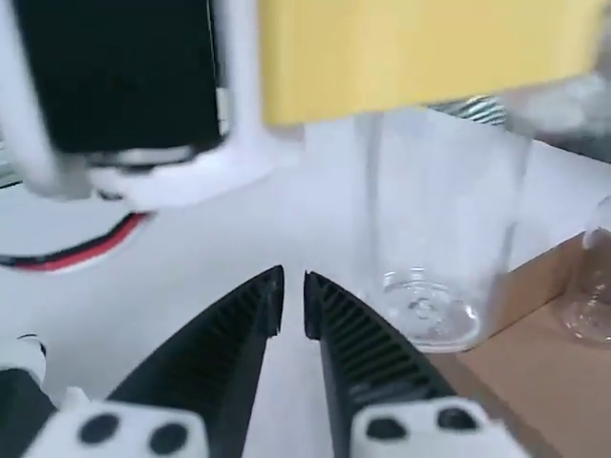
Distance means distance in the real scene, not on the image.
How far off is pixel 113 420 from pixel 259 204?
441 millimetres

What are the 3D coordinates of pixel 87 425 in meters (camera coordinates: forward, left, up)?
(0.073, 0.038, -0.033)

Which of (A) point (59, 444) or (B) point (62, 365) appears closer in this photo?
(A) point (59, 444)

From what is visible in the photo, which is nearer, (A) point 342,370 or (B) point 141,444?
(B) point 141,444

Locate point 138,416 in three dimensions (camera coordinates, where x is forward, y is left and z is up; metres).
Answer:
(0.075, 0.031, -0.033)

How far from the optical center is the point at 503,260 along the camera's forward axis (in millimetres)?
393

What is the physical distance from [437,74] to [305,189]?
479 mm

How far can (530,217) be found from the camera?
45.3 cm

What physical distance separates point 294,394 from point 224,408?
0.214m

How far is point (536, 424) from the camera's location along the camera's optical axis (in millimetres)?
254

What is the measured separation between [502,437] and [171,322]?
31.6 centimetres

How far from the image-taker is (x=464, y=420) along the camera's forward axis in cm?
7.8

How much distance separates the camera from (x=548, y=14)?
6.4 cm

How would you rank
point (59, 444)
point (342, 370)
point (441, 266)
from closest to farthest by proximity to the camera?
1. point (59, 444)
2. point (342, 370)
3. point (441, 266)

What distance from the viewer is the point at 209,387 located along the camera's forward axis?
88mm

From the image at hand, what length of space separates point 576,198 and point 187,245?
1.393 ft

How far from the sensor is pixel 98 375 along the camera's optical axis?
0.307 meters

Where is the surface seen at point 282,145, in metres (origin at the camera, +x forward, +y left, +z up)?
(0.063, 0.005, 0.012)

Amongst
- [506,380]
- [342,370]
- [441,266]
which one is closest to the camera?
[342,370]

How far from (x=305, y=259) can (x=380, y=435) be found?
0.338 metres

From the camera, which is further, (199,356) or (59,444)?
(199,356)

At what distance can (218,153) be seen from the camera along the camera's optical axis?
5.9cm

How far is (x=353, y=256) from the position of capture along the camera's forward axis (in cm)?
41.1
